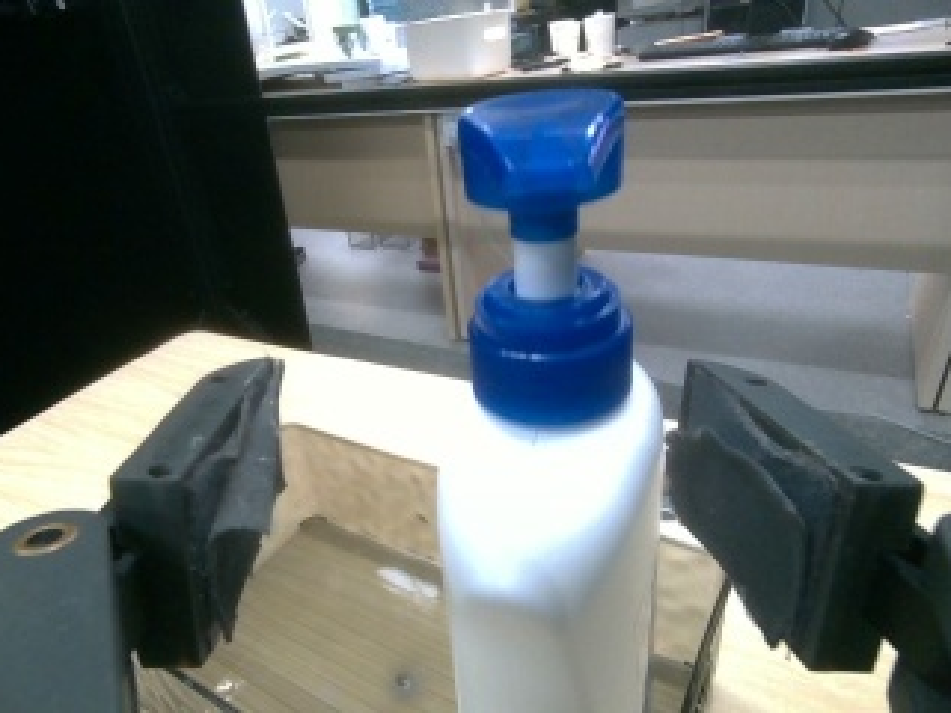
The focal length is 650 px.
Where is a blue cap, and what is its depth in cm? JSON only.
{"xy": [539, 138], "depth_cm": 10.3}
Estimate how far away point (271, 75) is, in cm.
188.3
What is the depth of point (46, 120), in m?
1.277
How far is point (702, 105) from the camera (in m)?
1.331
